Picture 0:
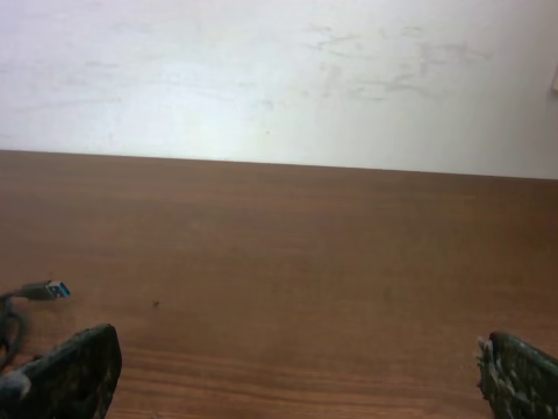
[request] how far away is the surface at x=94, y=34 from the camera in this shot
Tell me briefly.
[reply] 56.5 cm.
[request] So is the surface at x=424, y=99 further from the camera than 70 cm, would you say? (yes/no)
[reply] No
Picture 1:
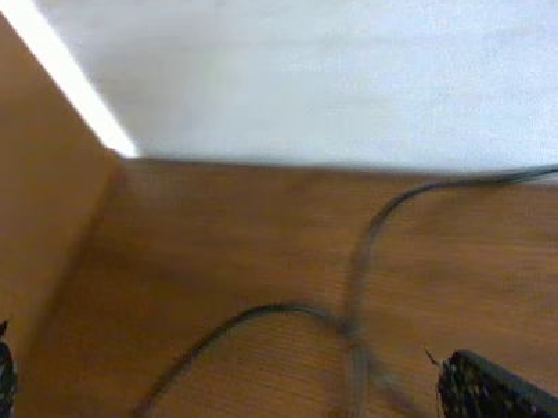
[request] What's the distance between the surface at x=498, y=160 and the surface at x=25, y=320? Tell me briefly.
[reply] roughly 25.3 cm
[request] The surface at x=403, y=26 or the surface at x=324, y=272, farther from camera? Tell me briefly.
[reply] The surface at x=324, y=272, by depth.
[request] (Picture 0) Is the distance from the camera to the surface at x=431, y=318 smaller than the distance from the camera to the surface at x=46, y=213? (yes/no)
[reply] Yes
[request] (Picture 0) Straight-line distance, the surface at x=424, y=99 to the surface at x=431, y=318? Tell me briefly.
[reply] They're about 35.5 cm apart.
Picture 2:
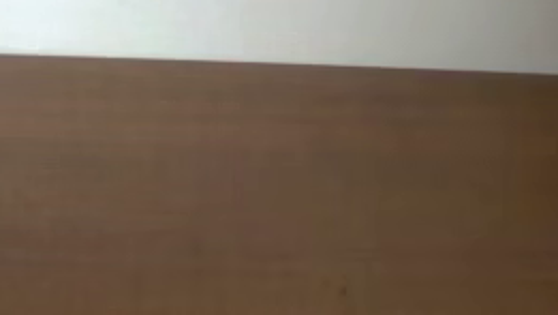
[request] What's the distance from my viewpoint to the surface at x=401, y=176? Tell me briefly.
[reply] Maybe 47.6 cm.
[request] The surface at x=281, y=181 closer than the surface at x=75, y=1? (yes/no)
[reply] Yes
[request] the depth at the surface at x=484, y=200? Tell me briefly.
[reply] It's about 45.7 cm away.
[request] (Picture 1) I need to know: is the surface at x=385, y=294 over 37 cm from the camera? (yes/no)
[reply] No
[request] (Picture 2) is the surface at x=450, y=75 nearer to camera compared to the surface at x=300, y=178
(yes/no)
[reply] No
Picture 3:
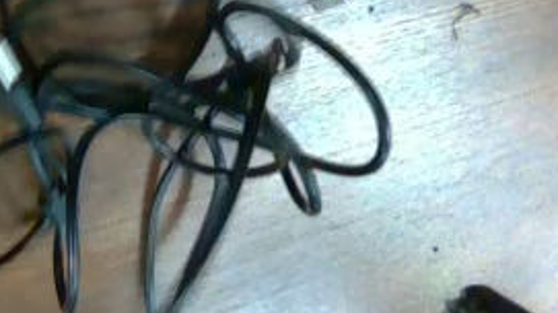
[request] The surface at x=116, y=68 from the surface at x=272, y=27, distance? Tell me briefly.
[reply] ~5.5 cm
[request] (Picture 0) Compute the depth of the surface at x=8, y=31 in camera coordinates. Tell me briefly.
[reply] Maybe 57.7 cm.
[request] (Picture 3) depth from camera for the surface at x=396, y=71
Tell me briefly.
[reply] Looks like 26.4 cm.
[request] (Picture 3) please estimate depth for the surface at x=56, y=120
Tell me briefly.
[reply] It's roughly 20.1 cm from the lens.
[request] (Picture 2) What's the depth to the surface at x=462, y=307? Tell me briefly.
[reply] The surface at x=462, y=307 sits about 36.7 cm away.
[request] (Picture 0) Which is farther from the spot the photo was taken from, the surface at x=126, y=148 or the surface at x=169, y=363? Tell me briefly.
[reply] The surface at x=126, y=148, I'd say.
